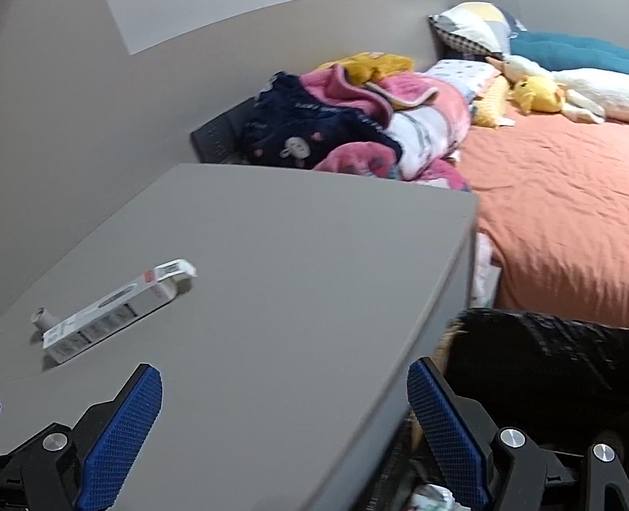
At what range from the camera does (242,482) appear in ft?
0.562

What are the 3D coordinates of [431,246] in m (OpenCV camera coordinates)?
(0.095, -0.008, 0.281)

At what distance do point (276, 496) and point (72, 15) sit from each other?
62.8 cm

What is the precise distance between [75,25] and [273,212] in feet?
1.414

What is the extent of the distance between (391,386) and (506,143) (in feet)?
3.200

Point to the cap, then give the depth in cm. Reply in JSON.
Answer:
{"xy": [42, 317], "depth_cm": 30.3}

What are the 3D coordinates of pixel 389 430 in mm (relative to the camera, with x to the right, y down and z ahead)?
(60, 133, 249)

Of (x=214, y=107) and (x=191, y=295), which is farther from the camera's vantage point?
(x=214, y=107)

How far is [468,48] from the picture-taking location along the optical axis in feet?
4.444

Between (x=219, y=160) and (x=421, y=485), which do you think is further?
(x=219, y=160)

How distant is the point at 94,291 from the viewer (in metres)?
0.355

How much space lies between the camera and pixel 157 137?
0.545 m

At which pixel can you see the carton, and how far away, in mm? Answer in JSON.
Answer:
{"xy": [118, 311], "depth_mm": 284}

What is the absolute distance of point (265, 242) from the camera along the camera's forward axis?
0.339m

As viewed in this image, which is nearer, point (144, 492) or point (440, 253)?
point (144, 492)

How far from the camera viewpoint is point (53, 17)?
329mm

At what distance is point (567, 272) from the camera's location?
0.580m

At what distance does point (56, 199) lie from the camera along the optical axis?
0.426 m

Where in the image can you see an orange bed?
(605, 223)

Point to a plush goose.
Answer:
[605,95]

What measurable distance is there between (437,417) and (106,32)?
2.030 feet
